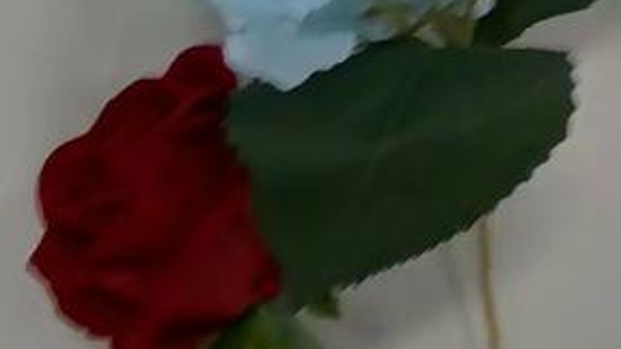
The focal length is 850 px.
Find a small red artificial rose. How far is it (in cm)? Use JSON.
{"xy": [154, 231], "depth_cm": 19.6}
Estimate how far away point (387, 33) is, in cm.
23.8
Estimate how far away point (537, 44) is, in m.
0.331
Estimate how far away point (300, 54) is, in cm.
21.4
